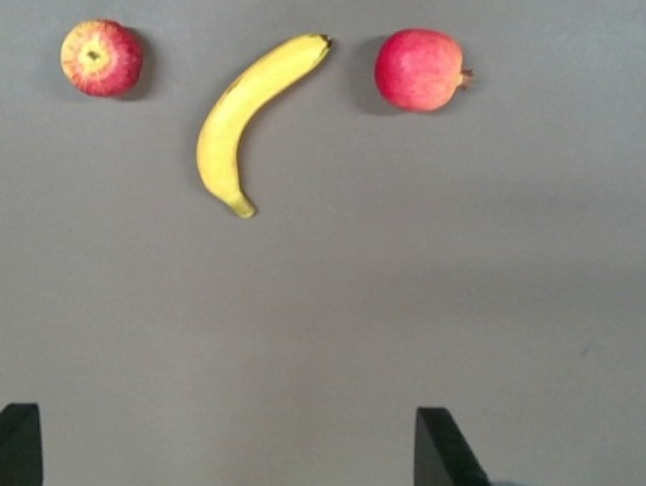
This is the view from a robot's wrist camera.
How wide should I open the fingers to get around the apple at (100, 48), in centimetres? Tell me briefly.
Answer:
Roughly 7.2 centimetres.
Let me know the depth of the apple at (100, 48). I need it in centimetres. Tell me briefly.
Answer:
Around 56.9 centimetres.
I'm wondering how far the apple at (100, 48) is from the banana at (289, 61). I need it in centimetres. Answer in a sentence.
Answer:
They're about 17.1 centimetres apart.
